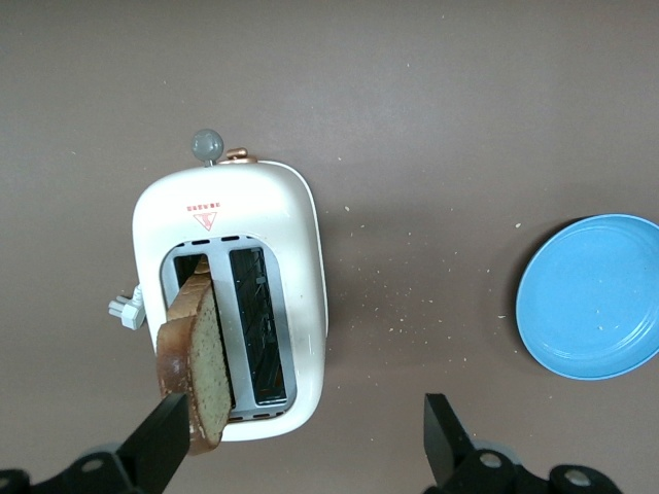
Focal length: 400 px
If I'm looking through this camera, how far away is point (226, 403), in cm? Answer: 30.7 centimetres
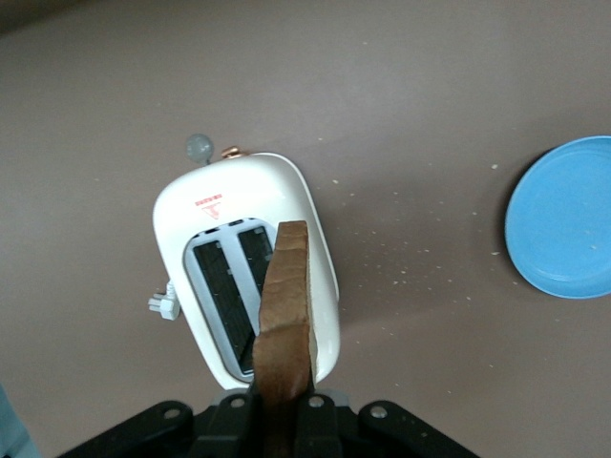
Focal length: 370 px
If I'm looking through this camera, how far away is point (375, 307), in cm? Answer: 49.5 centimetres
